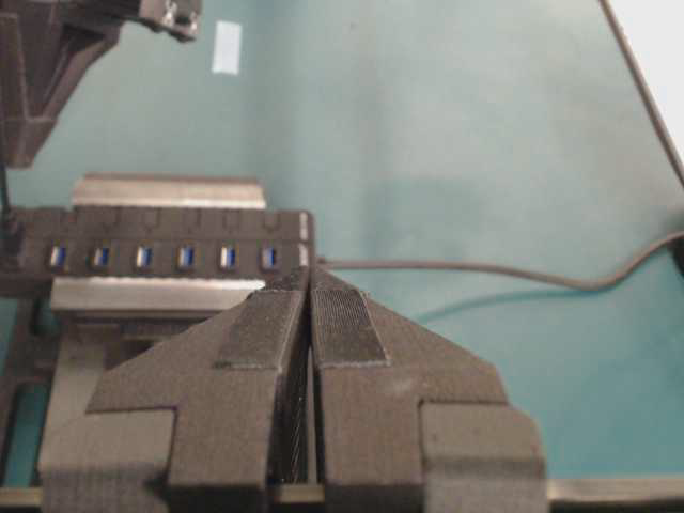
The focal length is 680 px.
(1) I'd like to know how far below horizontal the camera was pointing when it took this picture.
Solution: 55°
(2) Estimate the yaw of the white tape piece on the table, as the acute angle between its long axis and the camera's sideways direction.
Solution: 85°
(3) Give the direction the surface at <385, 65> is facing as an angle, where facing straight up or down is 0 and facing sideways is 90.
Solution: 0°
